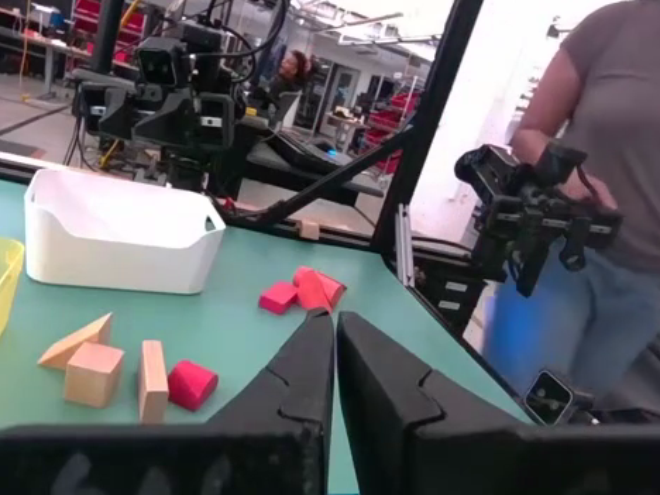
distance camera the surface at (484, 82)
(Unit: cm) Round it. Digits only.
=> 394
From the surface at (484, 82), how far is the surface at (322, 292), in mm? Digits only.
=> 3796
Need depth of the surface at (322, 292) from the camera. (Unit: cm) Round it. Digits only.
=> 68
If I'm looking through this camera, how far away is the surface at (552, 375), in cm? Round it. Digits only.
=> 58
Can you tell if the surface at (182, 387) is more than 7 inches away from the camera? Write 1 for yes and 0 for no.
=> 1
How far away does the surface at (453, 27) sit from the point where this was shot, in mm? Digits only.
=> 717
